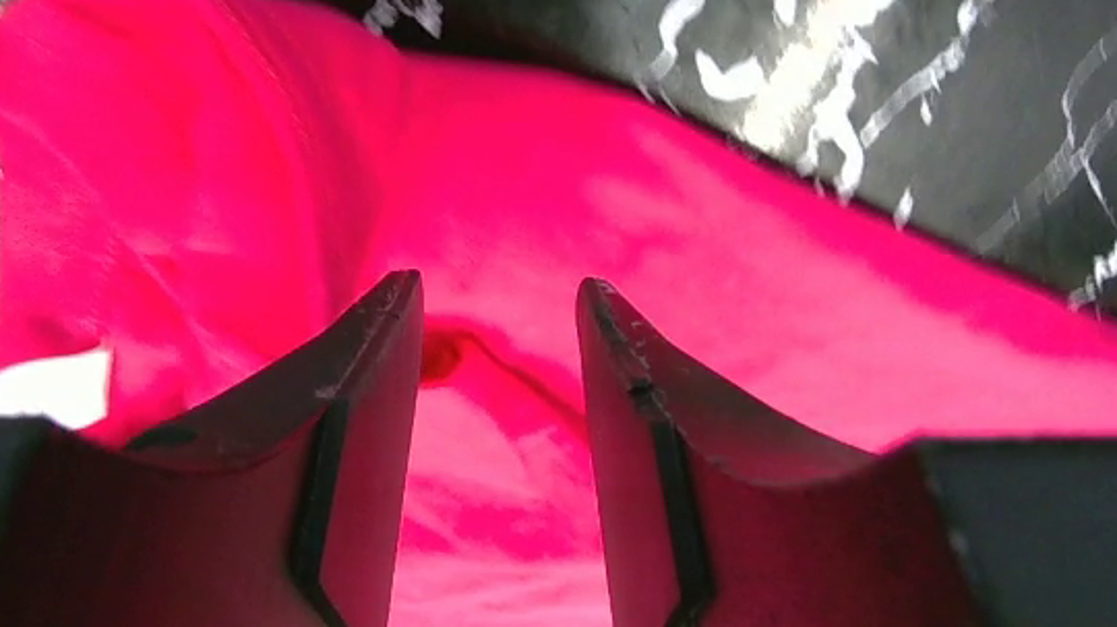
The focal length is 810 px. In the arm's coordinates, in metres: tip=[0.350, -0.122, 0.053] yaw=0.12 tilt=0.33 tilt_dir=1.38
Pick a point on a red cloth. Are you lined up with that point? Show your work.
Red cloth: pixel (224, 158)
Going straight down, the gripper lands at: (485, 200)
Gap right in the image ~ -0.052 m
Gap up in the image ~ 0.017 m
Image right, in the arm's axes = (cos(yaw), sin(yaw)) = (cos(0.12), sin(0.12)) = (0.993, 0.120)
Image up, in the arm's axes = (-sin(yaw), cos(yaw)) = (-0.120, 0.993)
Move = gap right * image right + gap up * image up = -0.052 * (0.993, 0.120) + 0.017 * (-0.120, 0.993) = (-0.054, 0.011) m
Goal = tip + move = (0.350, -0.122) + (-0.054, 0.011) = (0.296, -0.111) m
Length of the move = sqrt((-0.054)**2 + 0.011**2) = 0.055 m
Lined up (within 0.02 m)? 0.055 >= 0.02, so no
